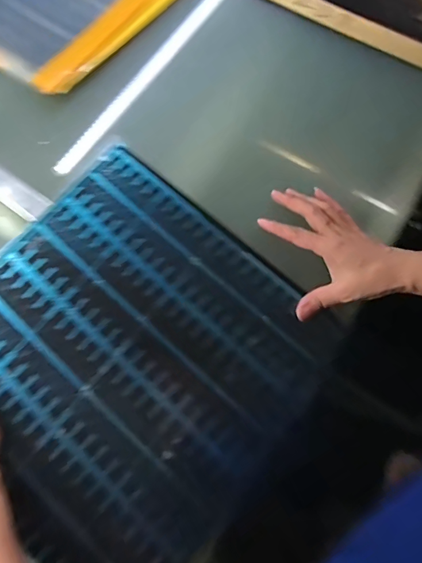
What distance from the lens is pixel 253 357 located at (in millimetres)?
450

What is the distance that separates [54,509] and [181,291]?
0.240 metres

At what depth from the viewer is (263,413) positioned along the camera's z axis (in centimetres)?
45.3

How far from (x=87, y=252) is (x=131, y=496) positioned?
0.245 m

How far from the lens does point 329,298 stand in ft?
1.479

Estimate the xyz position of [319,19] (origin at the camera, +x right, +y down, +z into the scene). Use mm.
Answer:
(160, -390, 546)

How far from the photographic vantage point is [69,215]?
43.0 centimetres

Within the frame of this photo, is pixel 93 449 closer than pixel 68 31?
Yes

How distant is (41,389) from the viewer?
0.405m

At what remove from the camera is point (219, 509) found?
428 millimetres

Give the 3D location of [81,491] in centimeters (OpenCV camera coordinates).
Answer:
(-12.8, 19.8, 39.9)

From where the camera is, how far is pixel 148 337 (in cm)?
43.0

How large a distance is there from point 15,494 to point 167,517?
147 millimetres

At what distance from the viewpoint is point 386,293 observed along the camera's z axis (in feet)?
1.433

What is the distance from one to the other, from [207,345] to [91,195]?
218mm

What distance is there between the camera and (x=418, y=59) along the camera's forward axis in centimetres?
56.6

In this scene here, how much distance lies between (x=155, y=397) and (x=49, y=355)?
120 millimetres

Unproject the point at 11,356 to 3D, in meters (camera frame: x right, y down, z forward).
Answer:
(-0.213, 0.079, 0.402)

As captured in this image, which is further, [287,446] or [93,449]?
[287,446]

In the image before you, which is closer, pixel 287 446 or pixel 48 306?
pixel 48 306

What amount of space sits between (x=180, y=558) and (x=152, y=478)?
0.234 feet
